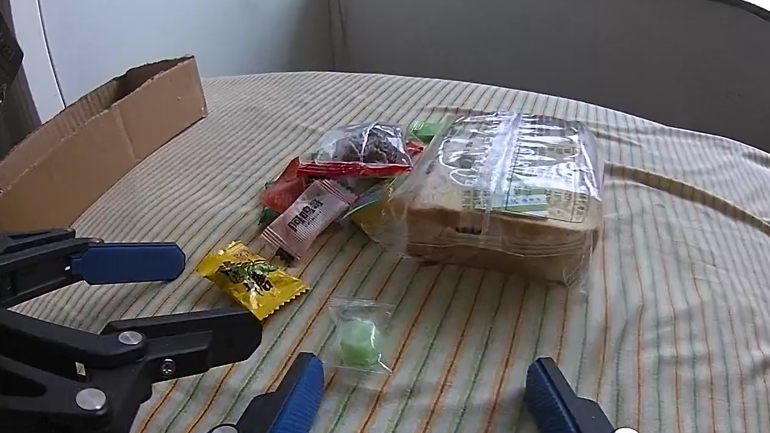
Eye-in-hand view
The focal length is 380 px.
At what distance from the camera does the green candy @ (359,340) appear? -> about 0.13 m
